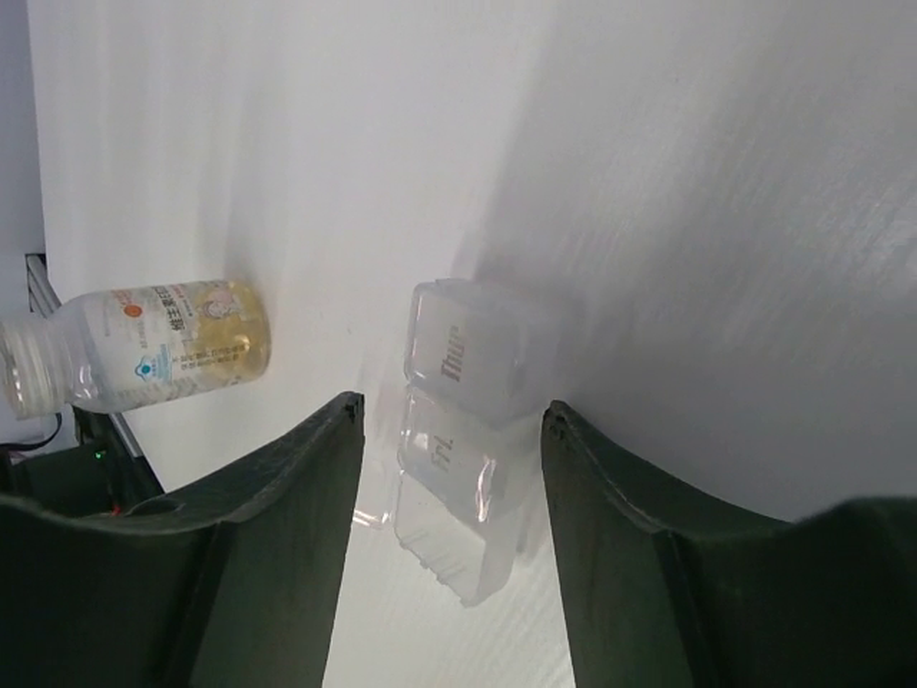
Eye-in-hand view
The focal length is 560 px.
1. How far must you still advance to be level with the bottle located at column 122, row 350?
5.3cm
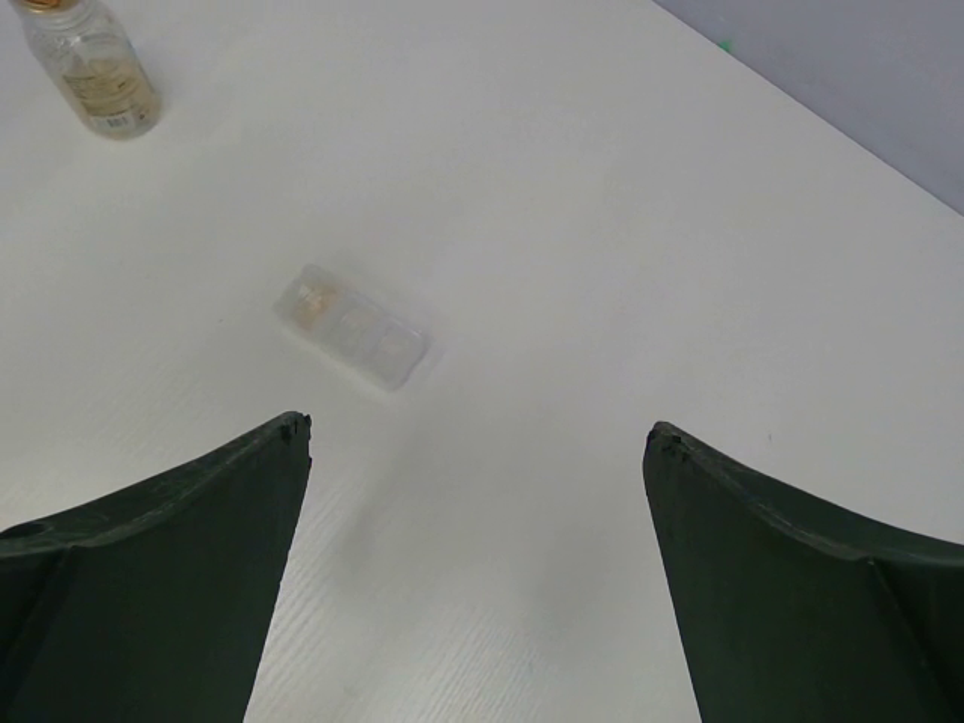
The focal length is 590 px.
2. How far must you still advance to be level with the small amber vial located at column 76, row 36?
25.4cm
